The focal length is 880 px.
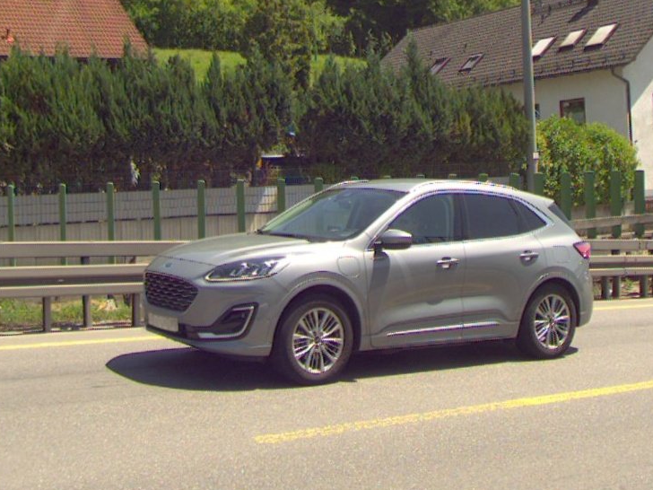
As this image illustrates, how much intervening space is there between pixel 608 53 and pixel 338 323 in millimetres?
31025

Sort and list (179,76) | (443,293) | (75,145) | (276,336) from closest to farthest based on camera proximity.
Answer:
1. (443,293)
2. (276,336)
3. (75,145)
4. (179,76)

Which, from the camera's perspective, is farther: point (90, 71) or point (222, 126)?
point (222, 126)

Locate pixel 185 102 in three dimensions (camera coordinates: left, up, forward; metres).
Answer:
(3.25, 3.13, 19.84)

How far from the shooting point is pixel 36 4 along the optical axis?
1271 inches

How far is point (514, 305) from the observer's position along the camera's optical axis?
8.39m

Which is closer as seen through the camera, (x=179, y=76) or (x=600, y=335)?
(x=600, y=335)

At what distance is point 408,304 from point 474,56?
121 feet

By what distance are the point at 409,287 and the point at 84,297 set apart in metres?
3.83

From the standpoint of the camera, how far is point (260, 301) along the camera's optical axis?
7.72 meters

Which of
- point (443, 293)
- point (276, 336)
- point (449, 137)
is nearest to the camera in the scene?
point (443, 293)

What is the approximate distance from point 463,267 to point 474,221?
0.83m

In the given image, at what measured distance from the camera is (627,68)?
3608 centimetres

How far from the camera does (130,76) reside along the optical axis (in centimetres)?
1925

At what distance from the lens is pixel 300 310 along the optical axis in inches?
292

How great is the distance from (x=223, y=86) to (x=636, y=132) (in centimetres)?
2178

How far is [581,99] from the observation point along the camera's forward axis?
37.0 meters

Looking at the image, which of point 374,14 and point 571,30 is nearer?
point 571,30

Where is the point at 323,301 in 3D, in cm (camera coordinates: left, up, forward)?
(4, -44, 728)

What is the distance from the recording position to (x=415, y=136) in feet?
77.3

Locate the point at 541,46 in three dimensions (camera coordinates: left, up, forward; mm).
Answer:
(-9365, 8429, 39282)

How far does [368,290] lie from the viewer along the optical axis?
7.35 m

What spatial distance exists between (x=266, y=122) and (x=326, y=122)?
7.03 ft
